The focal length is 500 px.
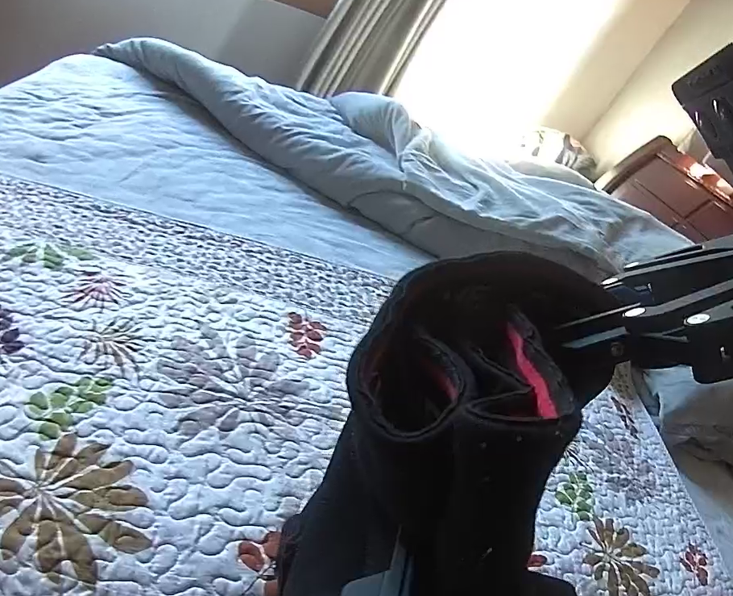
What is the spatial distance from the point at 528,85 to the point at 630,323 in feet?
7.380

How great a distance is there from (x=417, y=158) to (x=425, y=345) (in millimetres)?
1058

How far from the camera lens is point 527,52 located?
1.963 meters

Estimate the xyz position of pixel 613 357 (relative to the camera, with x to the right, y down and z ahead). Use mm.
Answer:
(81, 17, 148)

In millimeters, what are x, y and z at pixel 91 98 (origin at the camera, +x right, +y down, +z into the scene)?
(-704, -536, 1044)

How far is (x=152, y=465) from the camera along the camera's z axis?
0.382m

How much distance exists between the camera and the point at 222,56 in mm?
1853

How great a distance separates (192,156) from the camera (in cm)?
102.4

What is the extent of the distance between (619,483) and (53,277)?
82.9 centimetres

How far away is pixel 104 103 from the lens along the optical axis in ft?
3.454

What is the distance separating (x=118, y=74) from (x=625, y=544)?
5.323 ft

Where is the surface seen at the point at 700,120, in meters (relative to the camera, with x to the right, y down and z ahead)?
(0.134, -0.085, 0.168)

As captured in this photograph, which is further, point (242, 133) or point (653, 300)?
point (242, 133)

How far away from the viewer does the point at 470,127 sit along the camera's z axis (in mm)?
2130

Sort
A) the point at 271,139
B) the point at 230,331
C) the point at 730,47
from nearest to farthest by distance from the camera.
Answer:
the point at 730,47 → the point at 230,331 → the point at 271,139

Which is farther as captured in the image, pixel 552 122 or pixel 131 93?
pixel 552 122

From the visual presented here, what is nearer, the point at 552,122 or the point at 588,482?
the point at 588,482

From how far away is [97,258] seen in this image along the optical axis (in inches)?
23.44

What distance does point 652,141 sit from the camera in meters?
1.679

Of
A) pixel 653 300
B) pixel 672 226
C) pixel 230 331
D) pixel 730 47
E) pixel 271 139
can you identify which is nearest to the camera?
pixel 730 47

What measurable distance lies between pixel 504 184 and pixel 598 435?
0.617 meters

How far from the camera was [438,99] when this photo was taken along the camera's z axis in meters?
2.032

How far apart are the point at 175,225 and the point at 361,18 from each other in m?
1.377
